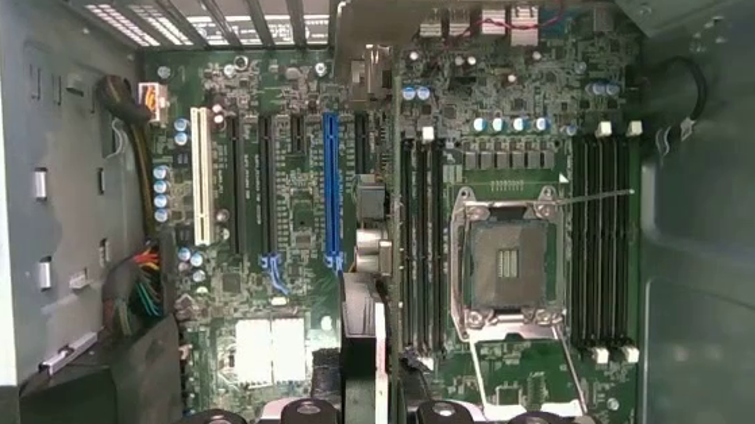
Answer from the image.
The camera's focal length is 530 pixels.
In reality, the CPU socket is 7.6 cm wide.
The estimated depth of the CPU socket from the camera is 35.3 cm.
